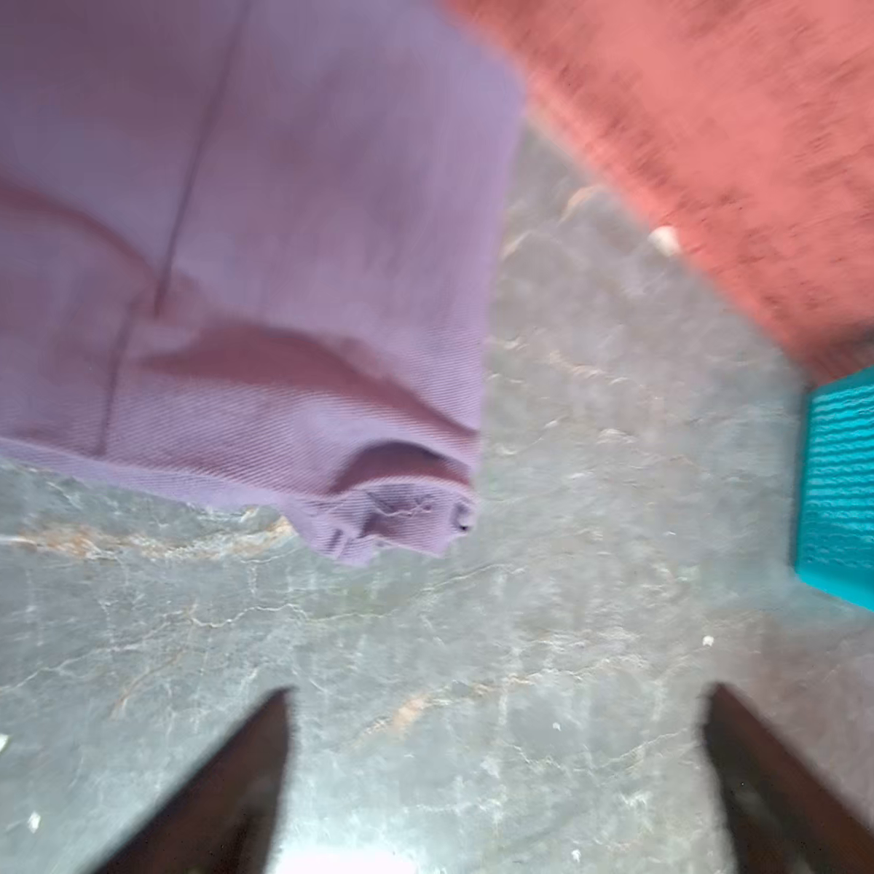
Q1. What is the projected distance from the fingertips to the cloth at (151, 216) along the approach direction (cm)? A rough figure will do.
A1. About 14 centimeters along the axis.

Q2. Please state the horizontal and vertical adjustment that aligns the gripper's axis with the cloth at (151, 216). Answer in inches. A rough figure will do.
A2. Go 5 inches left and 3 inches up.

